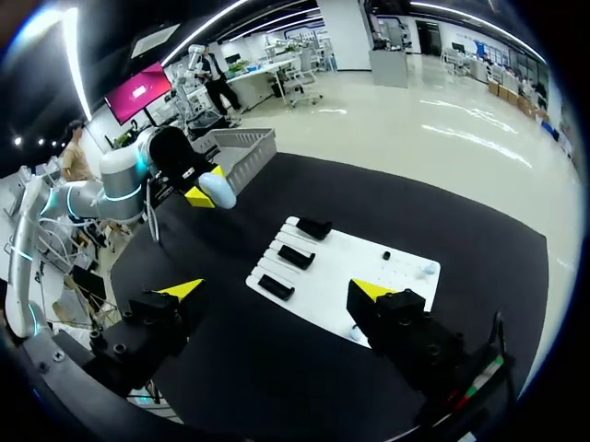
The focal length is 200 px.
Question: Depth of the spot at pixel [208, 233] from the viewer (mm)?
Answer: 429 millimetres.

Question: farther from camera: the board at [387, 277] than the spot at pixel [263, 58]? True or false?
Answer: False.

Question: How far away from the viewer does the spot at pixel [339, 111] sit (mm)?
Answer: 2334 millimetres.

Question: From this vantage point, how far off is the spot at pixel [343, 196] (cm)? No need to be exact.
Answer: 38 centimetres.

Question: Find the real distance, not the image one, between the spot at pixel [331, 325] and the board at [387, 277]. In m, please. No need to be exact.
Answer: 0.11 metres.

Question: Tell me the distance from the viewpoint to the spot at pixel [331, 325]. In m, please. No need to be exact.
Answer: 0.24 metres.

